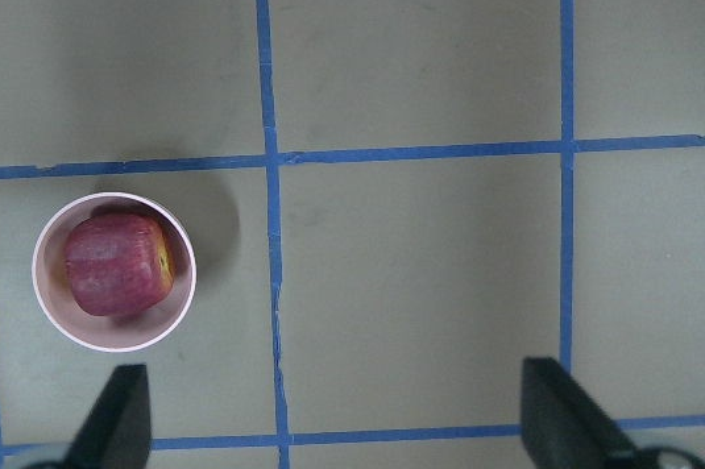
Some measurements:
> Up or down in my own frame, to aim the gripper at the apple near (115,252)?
down
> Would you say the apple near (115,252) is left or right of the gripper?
left
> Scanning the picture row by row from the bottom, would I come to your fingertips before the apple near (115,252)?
yes
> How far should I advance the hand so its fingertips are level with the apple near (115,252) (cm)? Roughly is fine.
27 centimetres
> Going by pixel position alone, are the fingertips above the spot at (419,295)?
no
